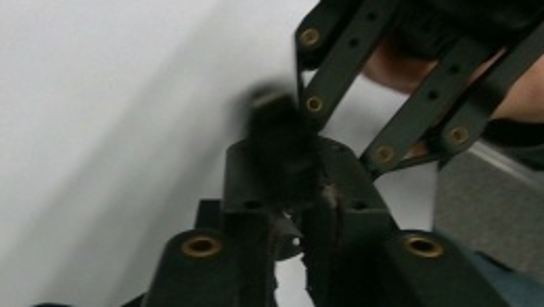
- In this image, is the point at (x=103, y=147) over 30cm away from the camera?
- no
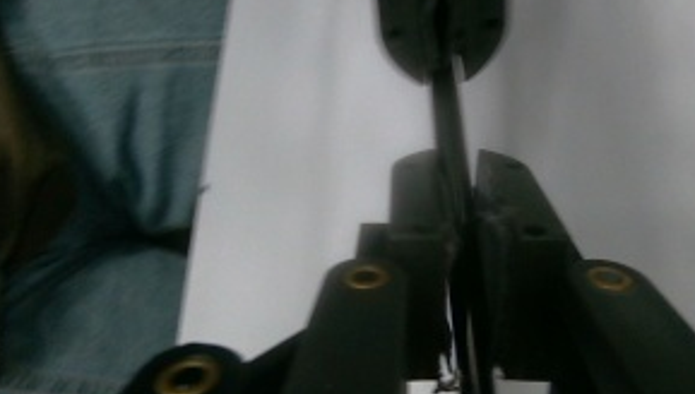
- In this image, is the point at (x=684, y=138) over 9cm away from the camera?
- yes
